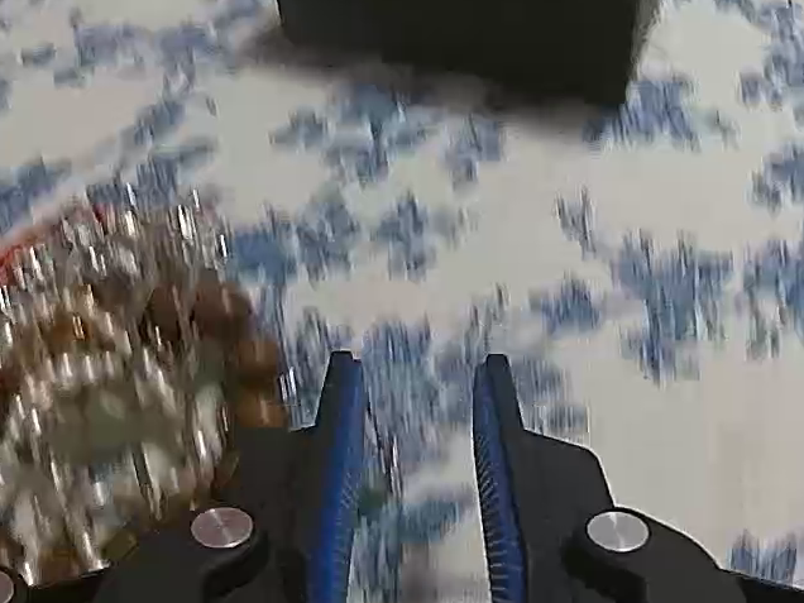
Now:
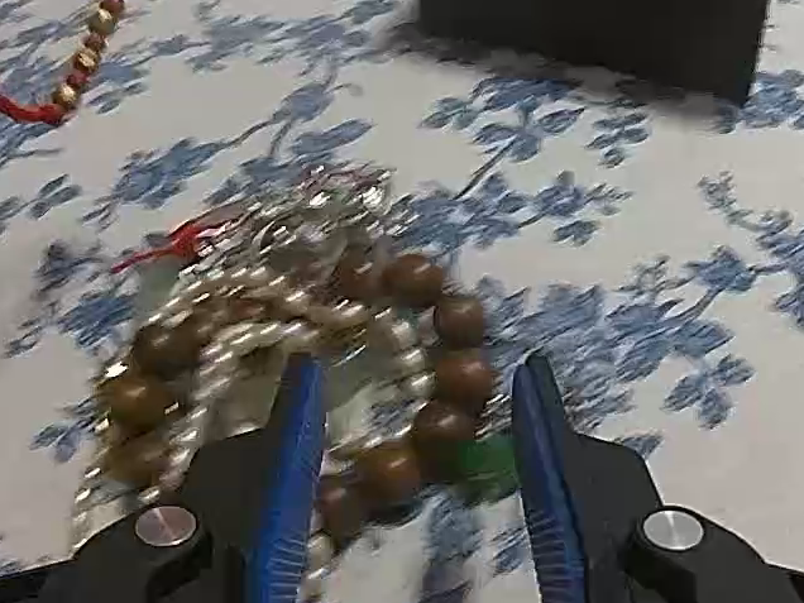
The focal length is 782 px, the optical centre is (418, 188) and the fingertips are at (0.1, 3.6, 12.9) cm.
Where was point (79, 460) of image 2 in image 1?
out of view
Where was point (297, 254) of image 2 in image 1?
[116, 288]
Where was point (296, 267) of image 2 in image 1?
[116, 301]
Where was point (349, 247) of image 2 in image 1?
[164, 280]
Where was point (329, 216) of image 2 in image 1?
[145, 247]
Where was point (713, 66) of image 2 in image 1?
[586, 74]
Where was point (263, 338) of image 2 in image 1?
[84, 376]
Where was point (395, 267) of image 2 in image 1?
[201, 303]
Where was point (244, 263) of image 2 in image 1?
[70, 295]
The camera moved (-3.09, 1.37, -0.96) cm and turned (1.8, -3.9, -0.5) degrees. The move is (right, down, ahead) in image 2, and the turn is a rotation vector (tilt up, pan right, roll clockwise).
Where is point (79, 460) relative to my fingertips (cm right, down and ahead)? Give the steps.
Same point in image 1: out of view, so can't triangulate
Depth by eye ~ 16.2 cm
Right of the camera ~ -7.9 cm
Down from the camera ~ 6.4 cm
Offset = (right, down, depth) - fingertips = (-7.9, 6.4, 16.2) - (0.1, 3.6, 12.9) = (-8.0, 2.8, 3.3) cm
Between the fingers? no
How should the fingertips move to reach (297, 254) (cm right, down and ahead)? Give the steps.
Same point in image 1: (116, 288)
Lens distortion: too large to triangulate
Depth by eye ~ 18.3 cm
Right of the camera = (x - centre x) * depth / focal length = (297 - 418) * 18.3 / 782 = -2.8 cm
Down from the camera = (y - centre y) * depth / focal length = (254 - 188) * 18.3 / 782 = 1.5 cm
Offset = (right, down, depth) - fingertips = (-2.8, 1.5, 18.3) - (0.1, 3.6, 12.9) = (-2.9, -2.1, 5.4) cm
Between the fingers? no
